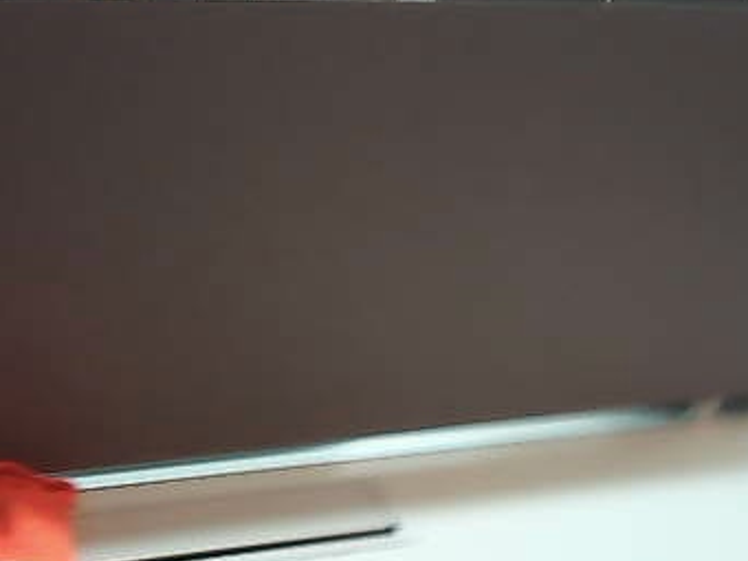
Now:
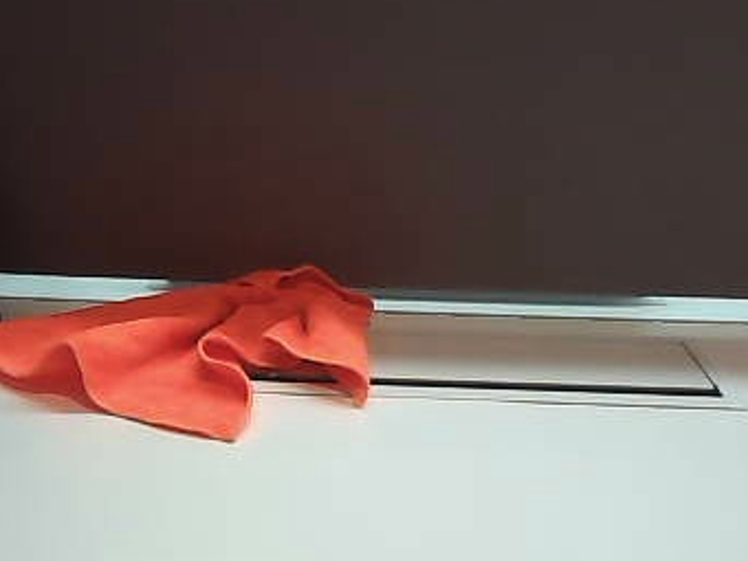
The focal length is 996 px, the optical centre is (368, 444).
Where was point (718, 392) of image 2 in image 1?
[396, 528]
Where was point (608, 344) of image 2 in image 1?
[302, 493]
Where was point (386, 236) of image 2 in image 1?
[80, 423]
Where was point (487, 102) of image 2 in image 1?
[155, 295]
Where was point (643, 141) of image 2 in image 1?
[302, 313]
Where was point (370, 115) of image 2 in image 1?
[45, 318]
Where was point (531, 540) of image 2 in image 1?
out of view
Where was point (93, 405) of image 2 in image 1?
out of view
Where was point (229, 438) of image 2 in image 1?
out of view
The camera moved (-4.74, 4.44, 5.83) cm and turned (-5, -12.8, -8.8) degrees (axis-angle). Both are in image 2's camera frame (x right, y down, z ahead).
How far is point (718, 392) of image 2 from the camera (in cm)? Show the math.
Match in image 1: (396, 528)
Lens distortion: small
With the camera's turn undone = (396, 528) rotated by (5, 12.8, 8.8) degrees = (616, 463)
Parallax in x = 616 − 718 = -102 px
Pixels from centre = 616 − 368 = 248 px
Depth = (focal length × move right − pixels from centre × move ahead) ÷ parallax = (996 × (-4.74) − 248 × 5.83) ÷ (-102) = (-4721.04 − 1445.84) ÷ (-102) = -6166.88 ÷ (-102) = 60.5 cm
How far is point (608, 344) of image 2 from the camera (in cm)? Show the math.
Match in image 1: (302, 493)
Lens distortion: small
With the camera's turn undone = (302, 493) rotated by (5, 12.8, 8.8) degrees = (525, 413)
Parallax in x = 525 − 608 = -83 px
Pixels from centre = 525 − 368 = 157 px
Depth = (focal length × move right − pixels from centre × move ahead) ÷ parallax = (996 × (-4.74) − 157 × 5.83) ÷ (-83) = (-4721.04 − 915.31) ÷ (-83) = -5636.35 ÷ (-83) = 67.9 cm
